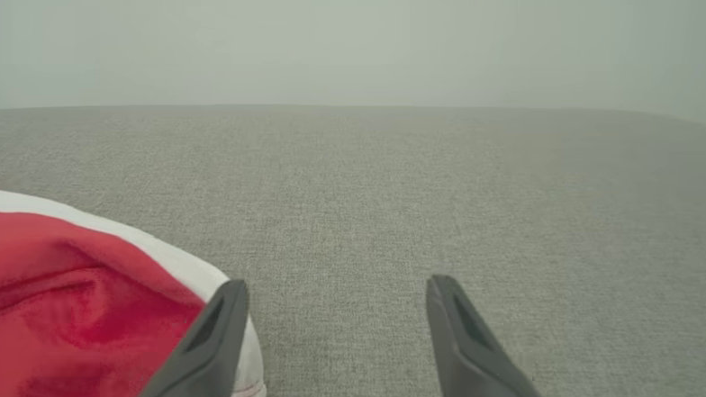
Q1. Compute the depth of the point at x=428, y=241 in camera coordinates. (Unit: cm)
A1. 23.7 cm from the camera.

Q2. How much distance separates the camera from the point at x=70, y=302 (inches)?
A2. 4.9 in.

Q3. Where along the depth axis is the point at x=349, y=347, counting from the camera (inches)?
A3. 7.0 in, roughly.

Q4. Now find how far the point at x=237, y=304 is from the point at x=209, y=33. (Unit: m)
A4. Straight line: 0.543 m.

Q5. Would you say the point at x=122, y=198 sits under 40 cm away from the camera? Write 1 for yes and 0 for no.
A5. 1

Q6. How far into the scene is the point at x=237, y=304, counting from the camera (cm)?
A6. Looks like 9.4 cm.

